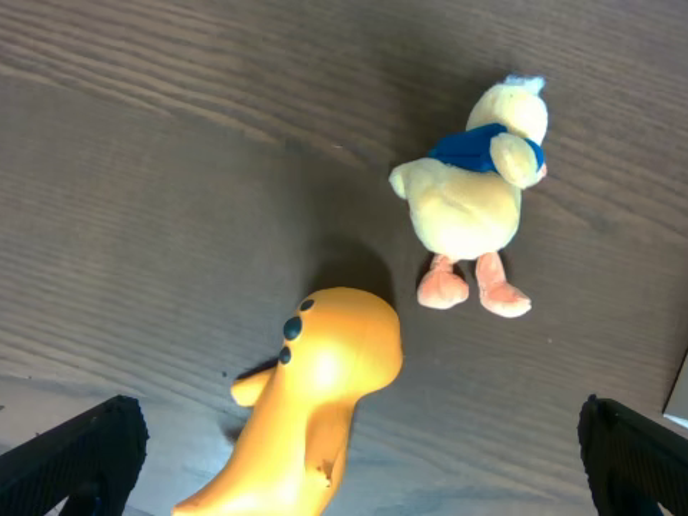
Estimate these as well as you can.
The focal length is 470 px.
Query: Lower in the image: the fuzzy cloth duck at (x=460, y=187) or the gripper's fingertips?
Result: In the image, the gripper's fingertips appear lower than the fuzzy cloth duck at (x=460, y=187).
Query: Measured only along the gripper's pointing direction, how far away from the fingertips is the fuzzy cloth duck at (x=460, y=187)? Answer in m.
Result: 0.175 meters ahead.
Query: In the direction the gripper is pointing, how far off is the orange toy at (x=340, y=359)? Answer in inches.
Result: Approximately 4.8 inches.
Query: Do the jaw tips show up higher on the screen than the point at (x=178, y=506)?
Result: Yes.
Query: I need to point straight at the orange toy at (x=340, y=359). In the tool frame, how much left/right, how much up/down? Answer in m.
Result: Move the gripper 0.009 meters to the left and 0.080 meters down.
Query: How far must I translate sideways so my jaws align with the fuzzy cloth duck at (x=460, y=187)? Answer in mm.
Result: Probably 57 millimeters to the right.
